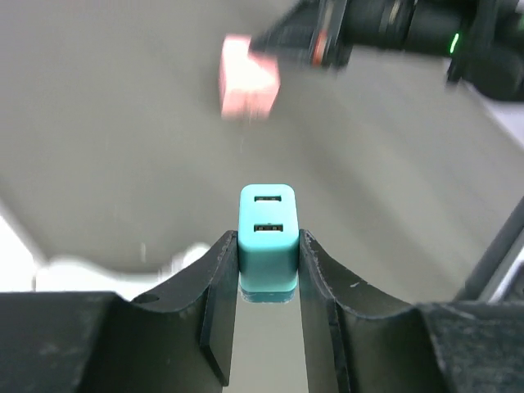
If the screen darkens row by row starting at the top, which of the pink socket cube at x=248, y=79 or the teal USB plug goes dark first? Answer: The pink socket cube
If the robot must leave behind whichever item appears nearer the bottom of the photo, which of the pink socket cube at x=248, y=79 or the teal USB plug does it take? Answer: The pink socket cube
